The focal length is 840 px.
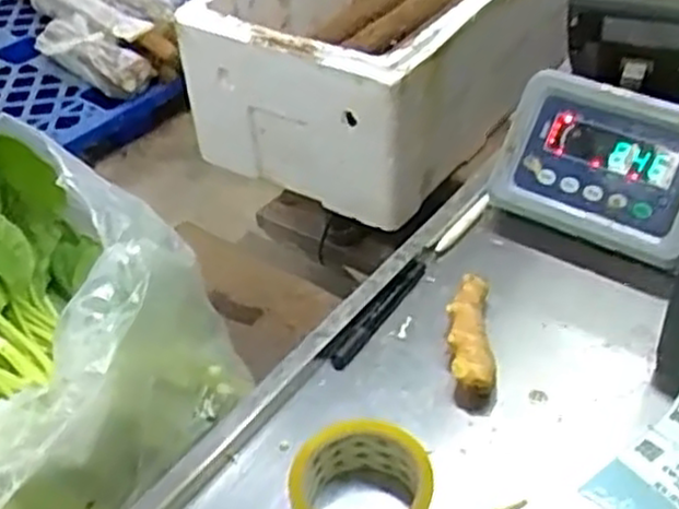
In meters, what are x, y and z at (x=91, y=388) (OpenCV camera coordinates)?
(-0.181, 0.098, 0.622)

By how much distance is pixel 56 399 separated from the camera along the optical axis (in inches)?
24.32

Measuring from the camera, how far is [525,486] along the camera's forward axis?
0.601 m

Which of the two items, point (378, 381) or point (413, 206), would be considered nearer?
point (378, 381)

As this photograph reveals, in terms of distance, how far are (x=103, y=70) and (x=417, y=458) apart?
2.034 metres

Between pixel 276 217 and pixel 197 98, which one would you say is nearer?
pixel 197 98

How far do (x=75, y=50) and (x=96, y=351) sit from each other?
6.576 feet

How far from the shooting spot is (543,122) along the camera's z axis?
78.7cm

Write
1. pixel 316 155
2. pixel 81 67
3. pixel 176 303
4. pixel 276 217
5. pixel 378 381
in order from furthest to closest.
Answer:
pixel 81 67 → pixel 276 217 → pixel 316 155 → pixel 176 303 → pixel 378 381

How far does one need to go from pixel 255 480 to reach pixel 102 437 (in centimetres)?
15.5

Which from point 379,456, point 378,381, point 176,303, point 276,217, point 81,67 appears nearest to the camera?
point 379,456

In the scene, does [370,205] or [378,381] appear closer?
[378,381]

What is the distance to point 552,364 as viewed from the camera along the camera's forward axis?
685mm

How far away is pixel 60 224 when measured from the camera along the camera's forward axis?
0.860 m

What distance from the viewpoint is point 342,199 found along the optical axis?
110.4cm

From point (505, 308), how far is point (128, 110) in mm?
1761

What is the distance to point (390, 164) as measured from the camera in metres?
1.025

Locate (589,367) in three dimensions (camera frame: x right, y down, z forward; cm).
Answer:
(20.3, 9.2, 67.9)

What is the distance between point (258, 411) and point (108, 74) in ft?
6.186

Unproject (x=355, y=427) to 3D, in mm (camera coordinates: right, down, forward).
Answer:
(12, 123, 598)

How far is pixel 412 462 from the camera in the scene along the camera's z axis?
1.915 feet

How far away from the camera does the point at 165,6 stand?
2417 millimetres

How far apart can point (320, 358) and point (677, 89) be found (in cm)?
45.3
